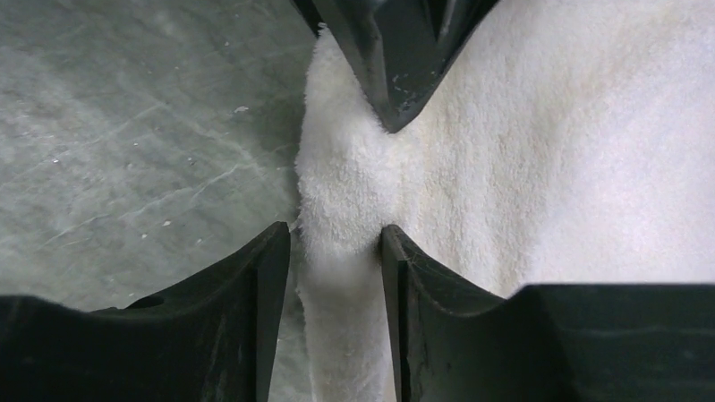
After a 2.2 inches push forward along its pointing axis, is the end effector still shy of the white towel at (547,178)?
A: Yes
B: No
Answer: B
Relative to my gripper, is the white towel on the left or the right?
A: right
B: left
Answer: A
